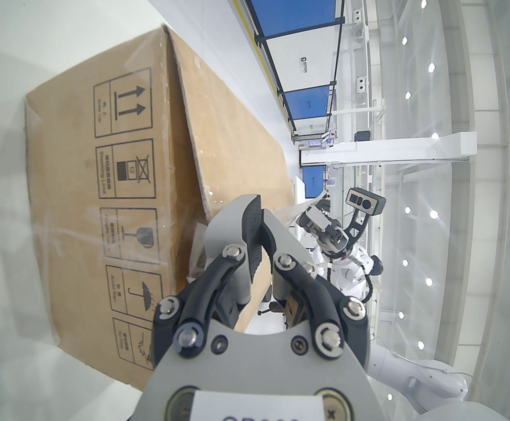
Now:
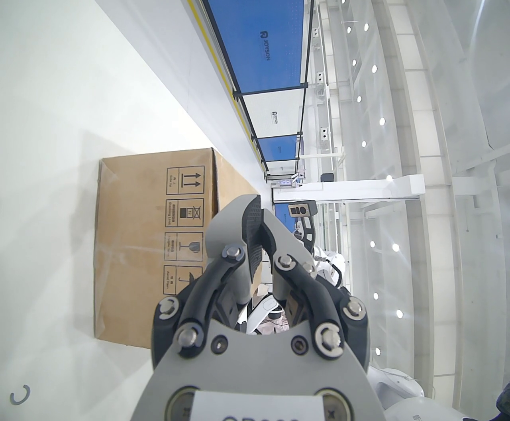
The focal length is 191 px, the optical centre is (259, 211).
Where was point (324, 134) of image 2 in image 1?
[361, 85]
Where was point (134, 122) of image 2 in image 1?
[83, 38]
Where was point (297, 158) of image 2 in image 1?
[329, 114]
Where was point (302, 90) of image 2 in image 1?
[337, 29]
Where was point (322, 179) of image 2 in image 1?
[356, 138]
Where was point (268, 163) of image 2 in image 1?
[296, 121]
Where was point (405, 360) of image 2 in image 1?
[429, 326]
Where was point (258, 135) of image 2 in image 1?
[284, 89]
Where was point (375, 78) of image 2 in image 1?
[424, 14]
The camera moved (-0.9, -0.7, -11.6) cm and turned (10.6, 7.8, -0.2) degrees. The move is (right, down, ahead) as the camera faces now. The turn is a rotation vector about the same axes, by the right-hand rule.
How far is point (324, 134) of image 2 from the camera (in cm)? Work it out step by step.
Same point in image 1: (361, 85)
Lens distortion: small
With the camera's turn undone = (361, 85) rotated by (-10.6, -7.8, 0.2) degrees = (322, 136)
Shift in x = 322 - 324 = -2 px, too small to triangulate
Estimated depth: about 613.6 cm
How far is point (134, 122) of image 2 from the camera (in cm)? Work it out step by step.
Same point in image 1: (83, 38)
Lens distortion: too large to triangulate
Estimated depth: about 30.2 cm
